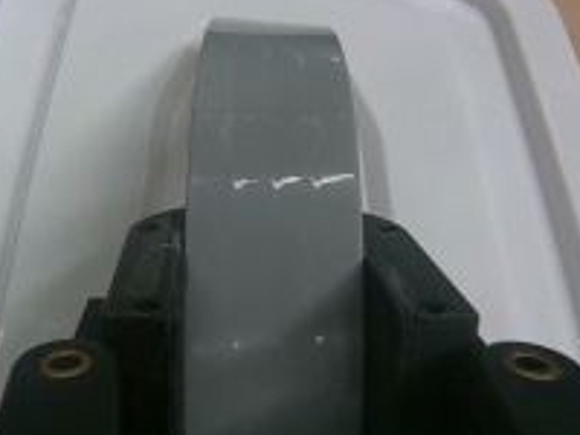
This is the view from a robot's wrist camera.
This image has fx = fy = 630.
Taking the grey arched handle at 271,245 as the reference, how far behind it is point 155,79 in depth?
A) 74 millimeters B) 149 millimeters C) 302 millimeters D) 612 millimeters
A
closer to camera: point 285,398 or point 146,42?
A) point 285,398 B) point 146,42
A
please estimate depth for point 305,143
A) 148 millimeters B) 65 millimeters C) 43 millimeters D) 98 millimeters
D
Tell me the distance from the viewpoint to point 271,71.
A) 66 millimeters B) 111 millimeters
B
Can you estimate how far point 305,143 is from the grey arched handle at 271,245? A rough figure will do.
18 millimeters
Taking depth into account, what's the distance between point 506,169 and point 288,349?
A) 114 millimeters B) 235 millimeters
A
